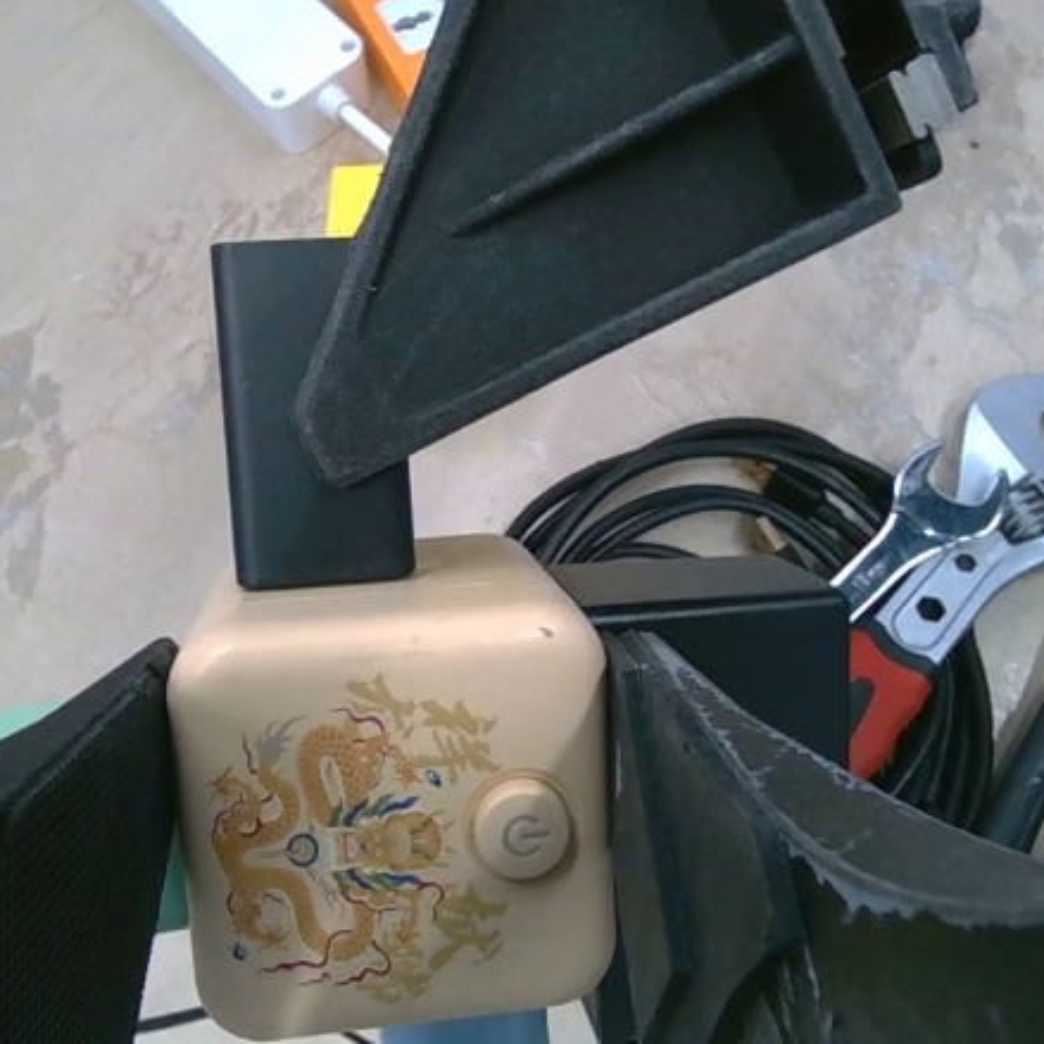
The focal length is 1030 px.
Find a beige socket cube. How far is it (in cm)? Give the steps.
Position in the image: (386, 705)
Opposite edges: (181, 804), (605, 766)
Size in the image = √((605 - 181)² + (804 - 766)²) = 426 px
Physical size ≈ 5.3 cm
Distance from the camera = focal length × physical size / size in the image = 1030 × 5.3 / 426 = 12.8 cm
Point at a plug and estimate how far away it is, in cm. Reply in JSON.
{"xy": [246, 20], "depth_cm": 43.0}
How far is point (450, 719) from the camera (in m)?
0.127
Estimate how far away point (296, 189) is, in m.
0.434
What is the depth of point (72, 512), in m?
0.386
